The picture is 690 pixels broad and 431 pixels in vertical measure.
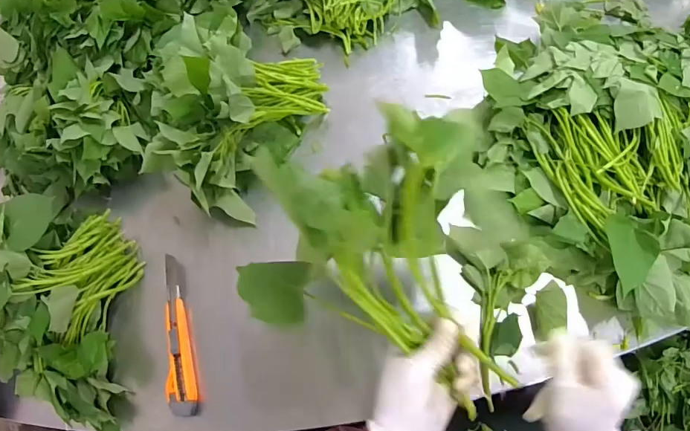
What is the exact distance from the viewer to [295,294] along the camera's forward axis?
383 millimetres

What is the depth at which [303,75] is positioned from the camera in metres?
0.618

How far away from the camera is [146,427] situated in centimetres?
49.9

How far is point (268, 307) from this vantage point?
0.381m

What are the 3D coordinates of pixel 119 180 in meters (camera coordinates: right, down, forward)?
(-0.357, -0.042, 0.650)

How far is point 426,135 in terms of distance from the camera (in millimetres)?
349

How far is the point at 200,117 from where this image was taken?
54.0 centimetres

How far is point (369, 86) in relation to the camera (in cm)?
70.2

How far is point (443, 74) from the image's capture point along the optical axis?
28.26 inches

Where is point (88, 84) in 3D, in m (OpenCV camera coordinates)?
(-0.415, -0.180, 0.612)

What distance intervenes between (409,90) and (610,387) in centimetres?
52.3

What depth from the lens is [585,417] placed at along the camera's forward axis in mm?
281

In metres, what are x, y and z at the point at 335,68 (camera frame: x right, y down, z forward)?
(-0.023, -0.237, 0.726)

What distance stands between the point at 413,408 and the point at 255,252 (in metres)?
0.302
